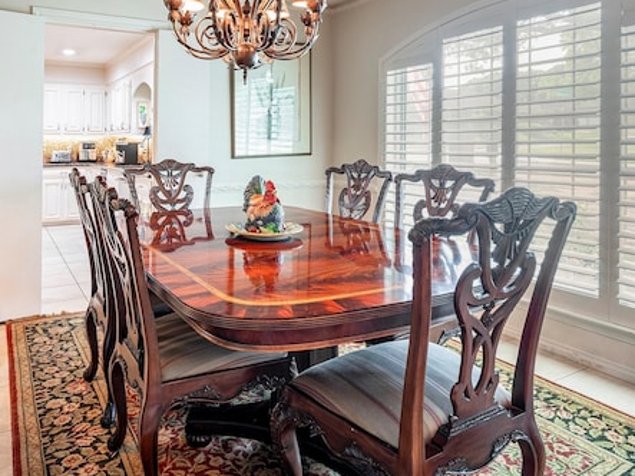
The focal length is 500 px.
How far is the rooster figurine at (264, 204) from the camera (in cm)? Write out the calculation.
Endpoints: (259, 175), (259, 232)
Real size ≈ 25.5 cm
Size in the image = 232 - 175 = 57 px
Depth = focal length * real size / size in the image = 500 * 25.5 / 57 = 223.7 cm
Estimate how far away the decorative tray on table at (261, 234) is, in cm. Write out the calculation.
Endpoints: (229, 233), (303, 230)
Real size ≈ 32.7 cm
Size in the image = sqrt((303 - 229)^2 + (233 - 230)^2) = 74 px
Depth = focal length * real size / size in the image = 500 * 32.7 / 74 = 220.9 cm
